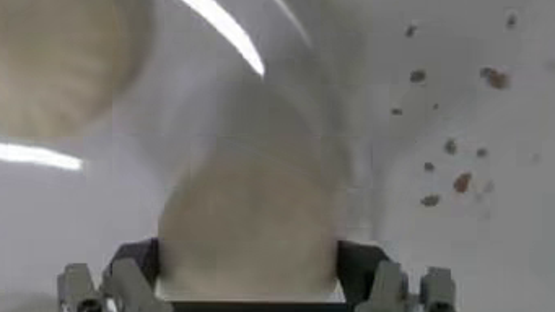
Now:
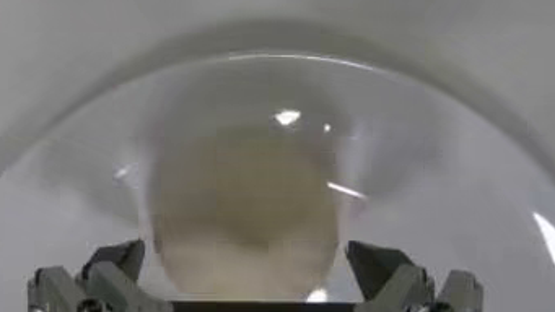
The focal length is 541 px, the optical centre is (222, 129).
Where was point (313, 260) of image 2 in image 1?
[107, 112]
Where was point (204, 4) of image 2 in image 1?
out of view
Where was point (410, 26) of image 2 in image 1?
out of view
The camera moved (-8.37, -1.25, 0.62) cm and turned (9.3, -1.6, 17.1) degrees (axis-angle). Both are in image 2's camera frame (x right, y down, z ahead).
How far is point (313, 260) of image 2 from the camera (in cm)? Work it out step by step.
In image 1: (107, 112)
Lens distortion: small
With the camera's turn undone = (107, 112) rotated by (-9.3, 1.6, -17.1) degrees = (134, 232)
Parallax in x = 134 - 313 = -179 px
Pixels from centre = 134 - 222 = -88 px
Depth = (focal length * move right - pixels from centre * move ahead) / parallax = (541 * (-8.37) - (-88) * 0.62) / (-179) = (-4528.17 - (-54.56)) / (-179) = -4473.61 / (-179) = 25.0 cm
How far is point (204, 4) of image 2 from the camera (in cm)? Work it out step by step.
In image 1: out of view, so can't triangulate
Depth by eye: about 26.5 cm
